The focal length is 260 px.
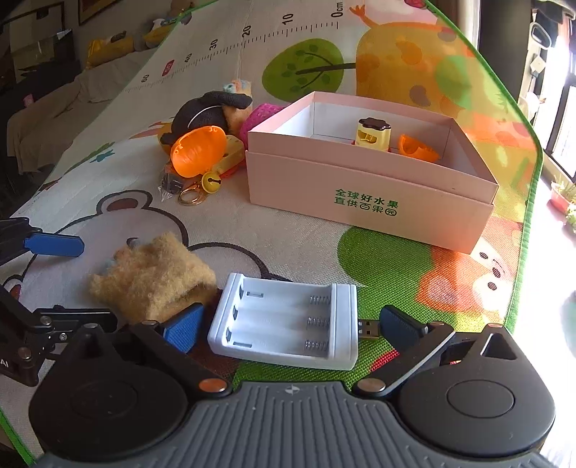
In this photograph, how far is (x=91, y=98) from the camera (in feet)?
4.186

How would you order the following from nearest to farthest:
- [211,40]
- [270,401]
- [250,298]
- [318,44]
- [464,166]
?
[270,401]
[250,298]
[464,166]
[318,44]
[211,40]

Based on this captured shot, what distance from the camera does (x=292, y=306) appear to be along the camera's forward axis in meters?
0.132

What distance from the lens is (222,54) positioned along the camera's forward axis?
0.475m

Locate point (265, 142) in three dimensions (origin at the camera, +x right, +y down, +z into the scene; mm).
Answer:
(-19, -74, 191)

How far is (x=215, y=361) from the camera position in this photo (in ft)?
0.397

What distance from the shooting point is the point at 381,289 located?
0.550ft

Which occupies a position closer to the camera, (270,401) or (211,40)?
(270,401)

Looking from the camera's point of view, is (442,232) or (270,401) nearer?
(270,401)

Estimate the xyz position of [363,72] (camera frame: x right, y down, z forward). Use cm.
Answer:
(11.7, -27.5, 36.3)

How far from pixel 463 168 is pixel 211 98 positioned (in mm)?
272

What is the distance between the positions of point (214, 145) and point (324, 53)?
0.994 ft

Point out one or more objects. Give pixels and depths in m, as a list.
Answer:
- pink box [367,196]: 0.189 m
- white battery charger [288,326]: 0.124 m

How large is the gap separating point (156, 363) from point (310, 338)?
2.81 inches

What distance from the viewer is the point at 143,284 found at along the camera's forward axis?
0.134 m

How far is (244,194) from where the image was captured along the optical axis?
0.247 m

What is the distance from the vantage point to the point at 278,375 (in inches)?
4.45

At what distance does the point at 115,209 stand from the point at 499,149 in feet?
1.671
